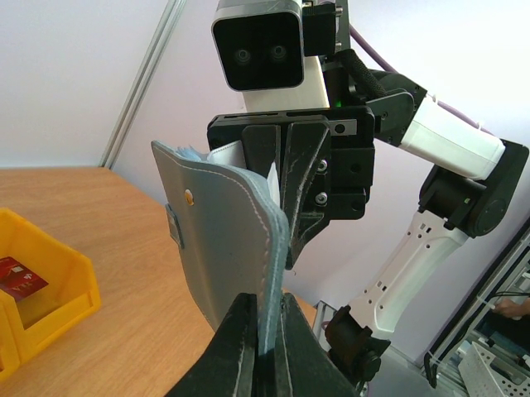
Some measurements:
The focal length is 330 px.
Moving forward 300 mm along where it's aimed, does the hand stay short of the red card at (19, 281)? no
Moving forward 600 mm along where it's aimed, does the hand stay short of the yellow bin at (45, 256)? no
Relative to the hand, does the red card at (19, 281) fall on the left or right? left
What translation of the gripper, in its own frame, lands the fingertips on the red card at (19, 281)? left: 306 mm; down: 197 mm; forward: 236 mm
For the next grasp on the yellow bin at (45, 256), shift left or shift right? left
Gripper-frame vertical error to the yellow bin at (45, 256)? down: 184 mm
